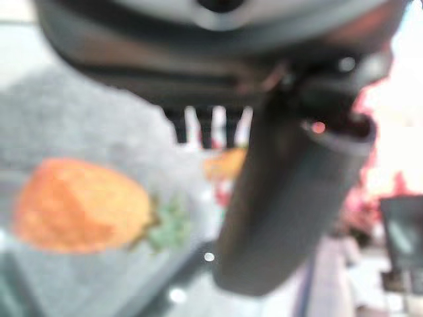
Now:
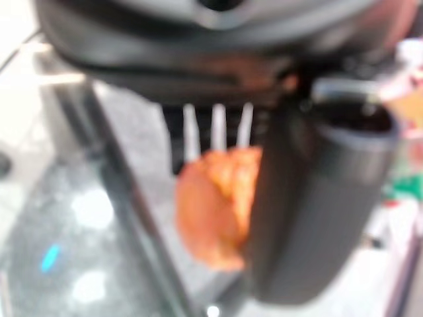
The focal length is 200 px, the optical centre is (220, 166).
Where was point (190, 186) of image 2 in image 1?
[28, 227]
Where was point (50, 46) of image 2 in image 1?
on the gripper
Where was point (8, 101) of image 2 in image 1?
out of view
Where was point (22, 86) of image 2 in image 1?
out of view
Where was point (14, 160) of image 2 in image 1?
out of view
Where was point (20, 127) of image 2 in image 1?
out of view
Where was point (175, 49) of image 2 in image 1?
on the gripper
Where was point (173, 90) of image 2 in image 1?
on the gripper
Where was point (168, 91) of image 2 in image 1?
on the gripper
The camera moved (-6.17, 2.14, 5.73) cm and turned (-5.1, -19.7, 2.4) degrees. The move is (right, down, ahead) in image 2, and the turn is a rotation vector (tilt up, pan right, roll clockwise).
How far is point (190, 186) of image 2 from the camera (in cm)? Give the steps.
In image 1: (28, 227)
Lens distortion: small
Without the rotation = (28, 227) rotated by (5.1, 19.7, -2.4) degrees = (134, 202)
Disparity in x = 134 − 190 = -56 px
Pixels from centre = 134 − 220 = -86 px
Depth = (focal length × move right − pixels from centre × move ahead) ÷ disparity = (200 × (-6.17) − (-86) × 5.73) ÷ (-56) = (-1234 − (-492.78)) ÷ (-56) = -741.22 ÷ (-56) = 13.2 cm
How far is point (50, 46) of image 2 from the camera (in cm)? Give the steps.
In image 1: it moves with the camera, so can't triangulate
Depth ≈ 4.8 cm
